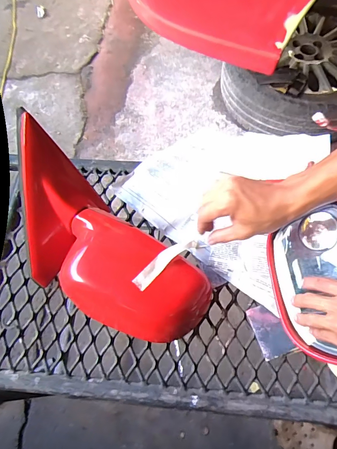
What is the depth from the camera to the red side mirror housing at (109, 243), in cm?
42.2
